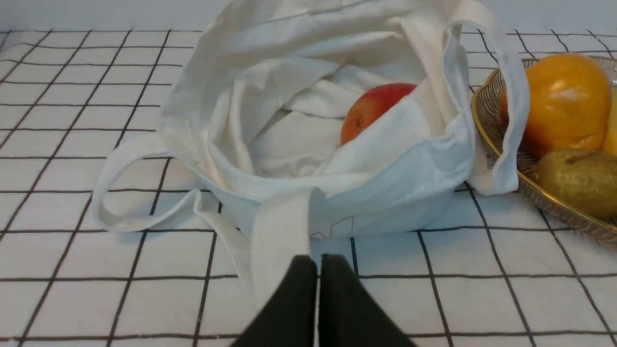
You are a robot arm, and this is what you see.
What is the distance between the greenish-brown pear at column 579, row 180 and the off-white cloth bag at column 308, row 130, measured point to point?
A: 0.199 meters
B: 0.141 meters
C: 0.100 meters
A
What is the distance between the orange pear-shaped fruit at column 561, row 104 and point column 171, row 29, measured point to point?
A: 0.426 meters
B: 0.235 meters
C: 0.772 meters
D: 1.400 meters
A
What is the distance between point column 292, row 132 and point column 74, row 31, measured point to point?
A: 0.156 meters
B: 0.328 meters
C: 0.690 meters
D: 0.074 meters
B
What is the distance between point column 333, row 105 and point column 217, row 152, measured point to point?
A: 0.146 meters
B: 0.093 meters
A
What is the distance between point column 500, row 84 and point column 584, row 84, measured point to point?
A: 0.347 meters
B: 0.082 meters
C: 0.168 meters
B
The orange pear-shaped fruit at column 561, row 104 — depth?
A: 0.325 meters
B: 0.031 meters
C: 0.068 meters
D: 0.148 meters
A
